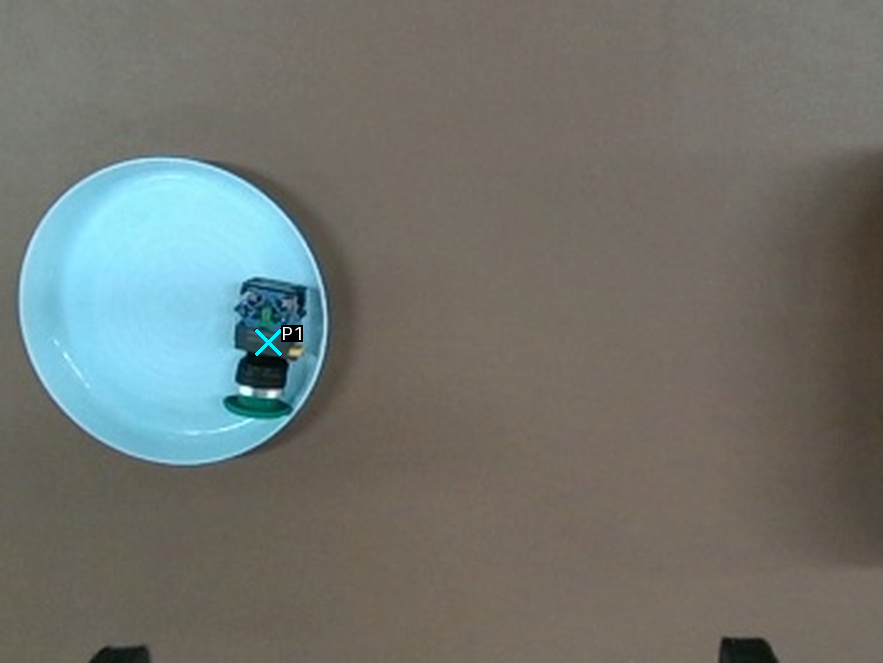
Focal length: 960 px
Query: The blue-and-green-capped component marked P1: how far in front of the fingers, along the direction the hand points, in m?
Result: 0.388 meters.
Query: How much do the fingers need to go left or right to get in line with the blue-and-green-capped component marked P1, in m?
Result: Left: 0.125 meters.
